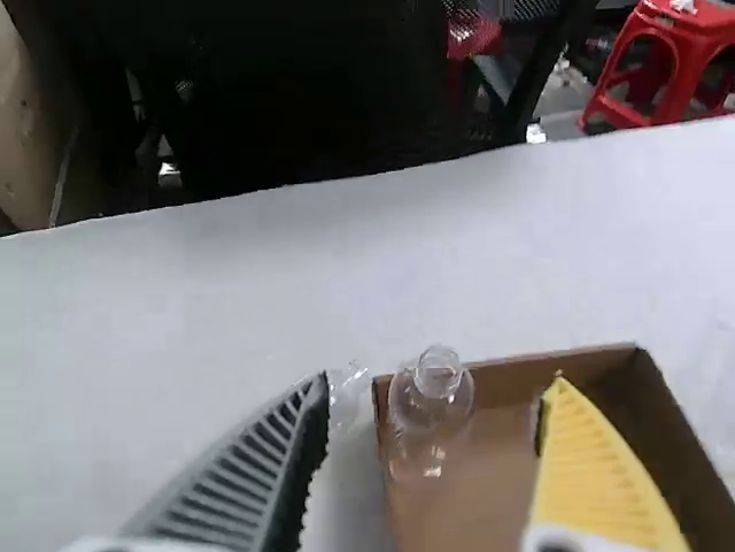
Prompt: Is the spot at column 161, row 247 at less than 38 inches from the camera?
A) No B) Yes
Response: B

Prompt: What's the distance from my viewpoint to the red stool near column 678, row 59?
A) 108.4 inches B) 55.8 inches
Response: B

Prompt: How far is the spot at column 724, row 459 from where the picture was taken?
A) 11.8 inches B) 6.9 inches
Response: A

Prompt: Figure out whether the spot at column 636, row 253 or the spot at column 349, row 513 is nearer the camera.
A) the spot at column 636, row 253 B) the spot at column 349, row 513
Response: B

